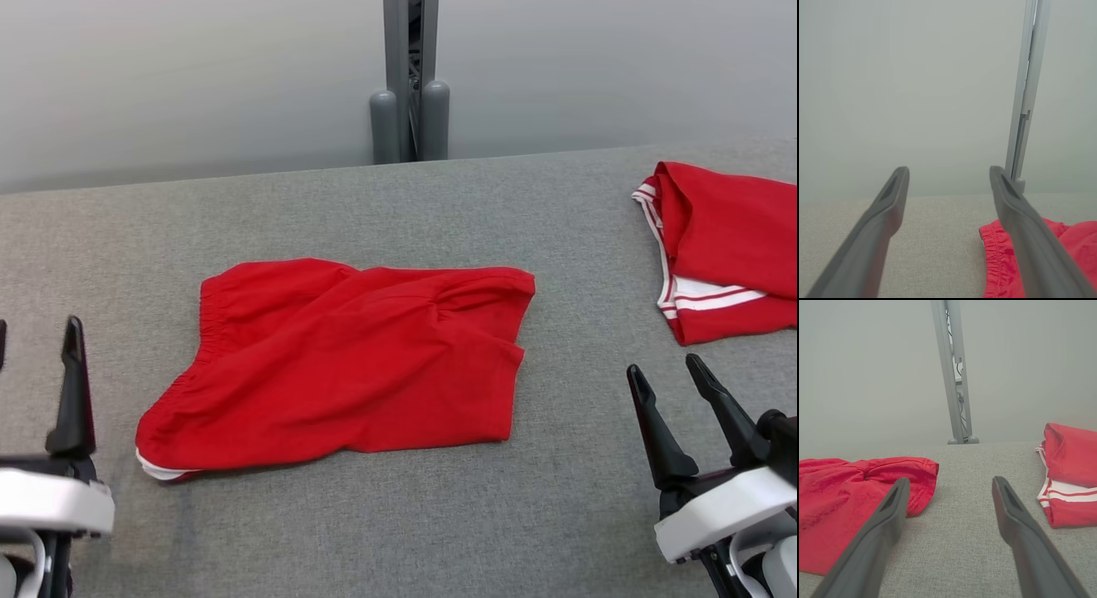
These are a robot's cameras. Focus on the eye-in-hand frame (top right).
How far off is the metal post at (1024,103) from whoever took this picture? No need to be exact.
0.66 meters
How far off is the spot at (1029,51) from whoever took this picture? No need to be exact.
0.61 meters
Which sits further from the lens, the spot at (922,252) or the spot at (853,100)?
the spot at (853,100)
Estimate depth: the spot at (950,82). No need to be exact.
0.61 meters
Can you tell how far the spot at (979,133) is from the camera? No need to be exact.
0.68 meters
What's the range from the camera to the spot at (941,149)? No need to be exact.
0.68 meters
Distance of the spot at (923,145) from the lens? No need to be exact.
0.67 meters
